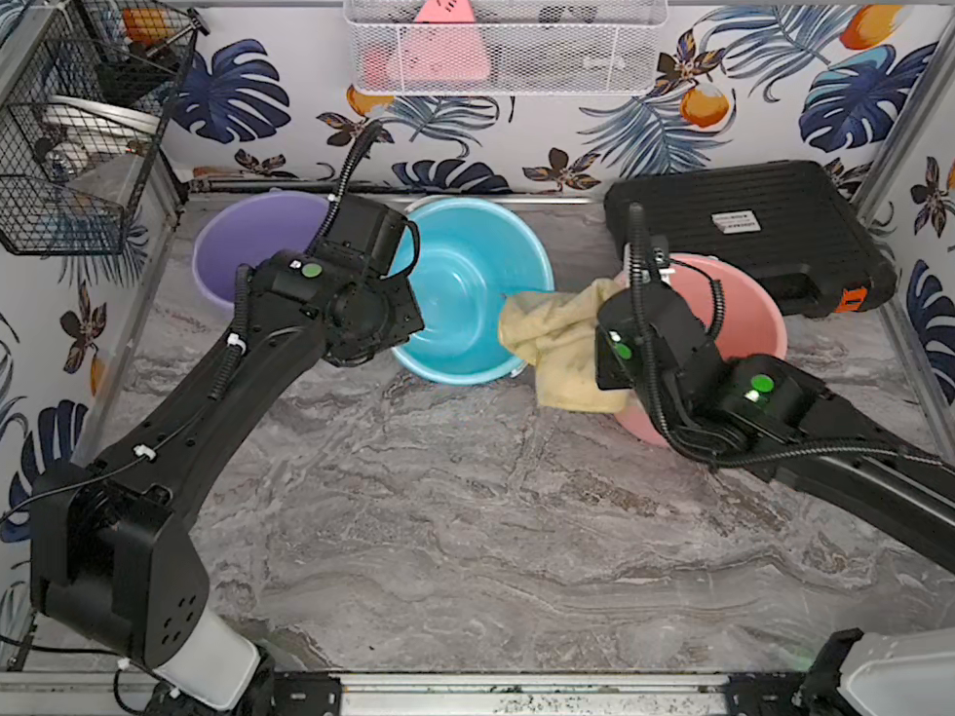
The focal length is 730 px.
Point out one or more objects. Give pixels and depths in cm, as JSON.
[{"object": "black plastic tool case", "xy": [792, 219], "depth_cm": 111.9}, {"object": "black wire basket", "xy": [50, 151], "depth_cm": 85.0}, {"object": "pink triangular item", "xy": [447, 52], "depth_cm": 89.0}]
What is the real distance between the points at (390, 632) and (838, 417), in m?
0.56
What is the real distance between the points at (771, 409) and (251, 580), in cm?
63.4
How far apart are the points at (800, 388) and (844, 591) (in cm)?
46.0
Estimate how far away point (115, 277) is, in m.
1.12
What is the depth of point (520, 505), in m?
0.91
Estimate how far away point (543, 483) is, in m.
0.93
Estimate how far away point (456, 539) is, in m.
0.88
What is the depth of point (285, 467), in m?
0.94
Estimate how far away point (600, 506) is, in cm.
91.0
